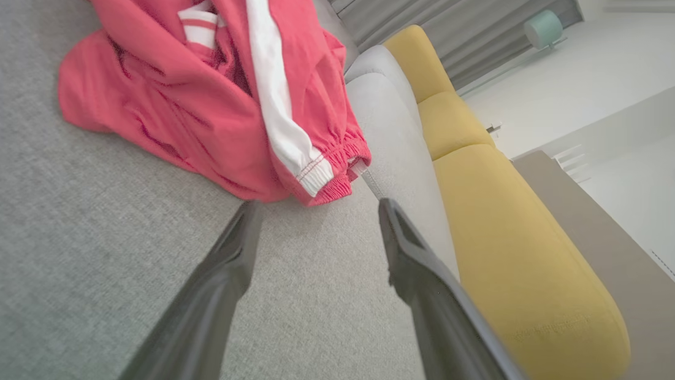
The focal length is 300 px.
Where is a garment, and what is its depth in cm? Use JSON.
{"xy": [204, 75], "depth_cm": 14.4}
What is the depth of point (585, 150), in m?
1.673
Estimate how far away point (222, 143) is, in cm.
16.0
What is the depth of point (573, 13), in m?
2.866
